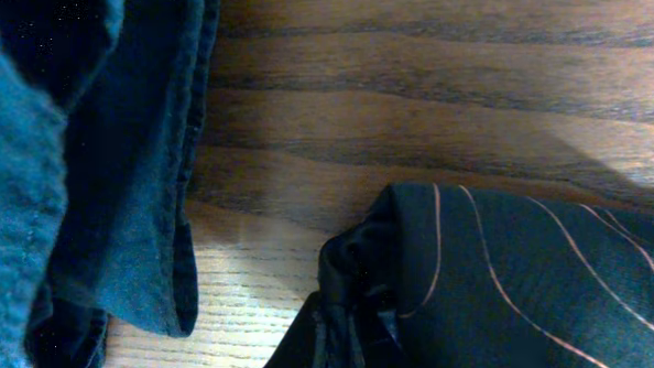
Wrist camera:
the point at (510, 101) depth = 0.075 meters
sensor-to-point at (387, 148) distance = 0.083 meters
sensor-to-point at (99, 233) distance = 0.071 meters
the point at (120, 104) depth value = 0.064 meters
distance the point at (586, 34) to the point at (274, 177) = 0.074 meters
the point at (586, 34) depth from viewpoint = 0.069 meters
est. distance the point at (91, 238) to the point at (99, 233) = 0.002 meters
